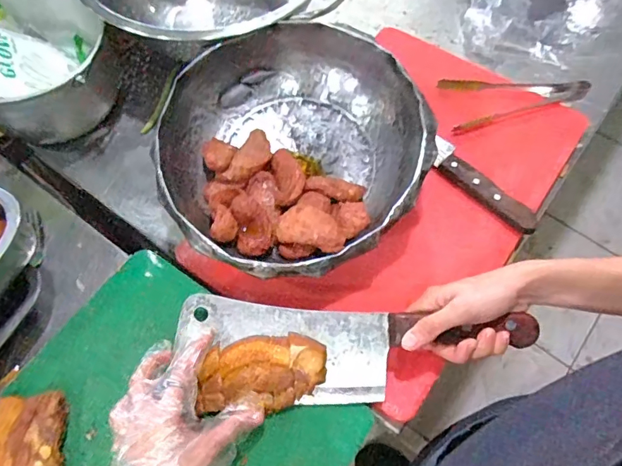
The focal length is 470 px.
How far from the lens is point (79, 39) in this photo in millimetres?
637

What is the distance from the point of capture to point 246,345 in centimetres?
42.7

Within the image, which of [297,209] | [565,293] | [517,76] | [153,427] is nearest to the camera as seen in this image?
[153,427]

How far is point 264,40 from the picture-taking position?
1.784 feet

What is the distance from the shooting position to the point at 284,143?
1.891ft

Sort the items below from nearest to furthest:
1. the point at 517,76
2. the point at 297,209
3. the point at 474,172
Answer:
the point at 297,209
the point at 474,172
the point at 517,76

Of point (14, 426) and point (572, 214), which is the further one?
point (572, 214)

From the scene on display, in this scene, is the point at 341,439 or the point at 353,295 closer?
the point at 341,439

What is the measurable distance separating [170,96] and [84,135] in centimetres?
18.6

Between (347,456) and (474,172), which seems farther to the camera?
(474,172)

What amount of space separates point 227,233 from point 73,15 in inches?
15.54

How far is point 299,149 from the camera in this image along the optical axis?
574 mm

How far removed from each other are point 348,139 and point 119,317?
321 millimetres

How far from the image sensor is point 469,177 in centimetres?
54.3

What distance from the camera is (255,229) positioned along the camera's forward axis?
492mm

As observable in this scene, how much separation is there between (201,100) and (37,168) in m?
0.228

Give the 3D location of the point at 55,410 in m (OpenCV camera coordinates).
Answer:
(-0.229, 0.159, 0.422)

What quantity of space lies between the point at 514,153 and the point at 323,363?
1.179 feet

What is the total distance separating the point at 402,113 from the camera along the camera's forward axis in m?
0.523

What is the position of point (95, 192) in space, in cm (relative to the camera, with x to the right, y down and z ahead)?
(-26.8, -5.1, 58.4)

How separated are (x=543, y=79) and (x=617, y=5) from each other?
0.662 feet

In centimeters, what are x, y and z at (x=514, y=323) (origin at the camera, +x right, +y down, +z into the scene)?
(18.0, 8.0, 41.7)

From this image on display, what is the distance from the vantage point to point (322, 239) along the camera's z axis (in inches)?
18.58
